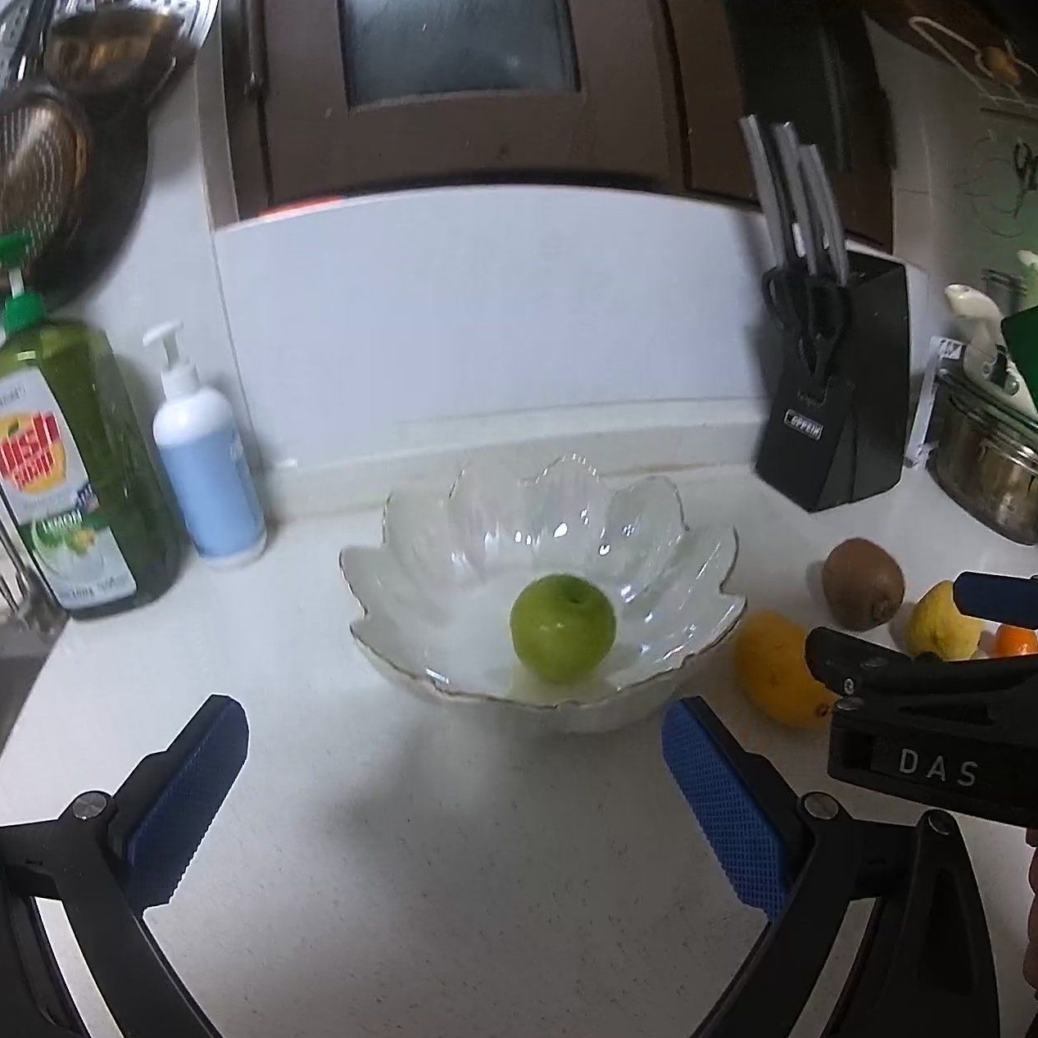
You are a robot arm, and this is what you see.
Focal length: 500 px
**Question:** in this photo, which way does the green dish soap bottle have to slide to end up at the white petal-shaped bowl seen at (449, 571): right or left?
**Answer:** right

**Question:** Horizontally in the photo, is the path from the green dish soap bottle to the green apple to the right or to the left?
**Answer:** right

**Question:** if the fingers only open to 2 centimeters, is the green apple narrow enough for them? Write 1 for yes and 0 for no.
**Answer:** 0

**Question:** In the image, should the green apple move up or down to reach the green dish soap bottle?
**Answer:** up

